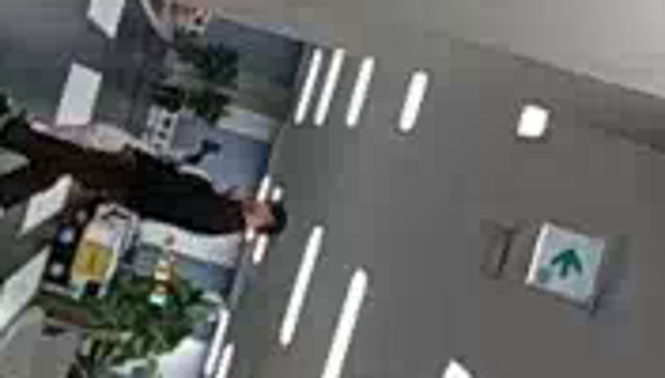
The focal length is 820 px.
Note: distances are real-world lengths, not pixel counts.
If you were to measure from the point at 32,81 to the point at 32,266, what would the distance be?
2.89 metres

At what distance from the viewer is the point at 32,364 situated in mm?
8445

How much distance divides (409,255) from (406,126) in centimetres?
130.7

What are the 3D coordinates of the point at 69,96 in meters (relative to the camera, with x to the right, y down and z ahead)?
(-2.174, -0.753, 6.543)

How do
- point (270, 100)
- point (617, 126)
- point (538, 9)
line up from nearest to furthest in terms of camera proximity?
point (538, 9) → point (617, 126) → point (270, 100)

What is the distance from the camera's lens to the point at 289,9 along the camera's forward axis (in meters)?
2.26

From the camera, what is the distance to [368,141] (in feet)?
25.39

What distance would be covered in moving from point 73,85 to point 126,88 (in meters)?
3.87

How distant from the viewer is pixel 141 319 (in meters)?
8.96

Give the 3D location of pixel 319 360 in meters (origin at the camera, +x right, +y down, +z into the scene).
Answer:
(-0.150, 1.427, 7.236)

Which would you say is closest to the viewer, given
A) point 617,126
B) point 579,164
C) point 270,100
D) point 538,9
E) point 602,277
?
point 538,9

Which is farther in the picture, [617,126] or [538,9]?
[617,126]

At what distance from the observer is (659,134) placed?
8.792ft

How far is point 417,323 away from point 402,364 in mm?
266

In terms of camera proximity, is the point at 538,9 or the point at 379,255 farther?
the point at 379,255

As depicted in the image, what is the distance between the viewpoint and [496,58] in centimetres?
221.4

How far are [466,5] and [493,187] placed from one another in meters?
2.54

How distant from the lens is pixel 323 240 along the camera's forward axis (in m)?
8.56

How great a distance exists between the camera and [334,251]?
7.89m

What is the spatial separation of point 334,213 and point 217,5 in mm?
5869

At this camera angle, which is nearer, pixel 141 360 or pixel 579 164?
pixel 579 164

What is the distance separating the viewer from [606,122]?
9.065 ft

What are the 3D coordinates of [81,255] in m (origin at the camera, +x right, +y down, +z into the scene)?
(-2.647, 0.718, 8.489)
